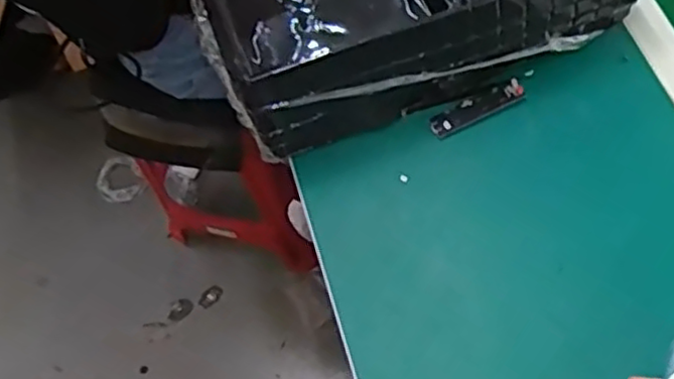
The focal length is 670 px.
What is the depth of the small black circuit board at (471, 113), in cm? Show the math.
Endpoints: (430, 131), (522, 86)
Real span ~ 9.5 cm
Span in the image = sqrt((522 - 430)**2 + (131 - 86)**2) = 102 px
Distance from the camera = focal length * real span / span in the image = 670 * 9.5 / 102 = 62.4 cm
